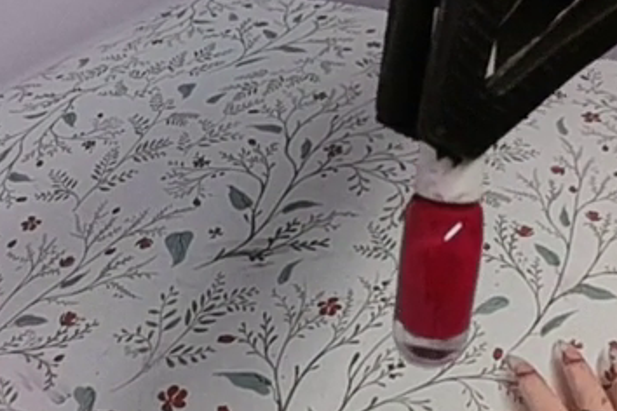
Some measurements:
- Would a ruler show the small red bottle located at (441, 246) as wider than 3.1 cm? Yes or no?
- No
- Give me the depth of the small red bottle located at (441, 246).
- 5.1 in
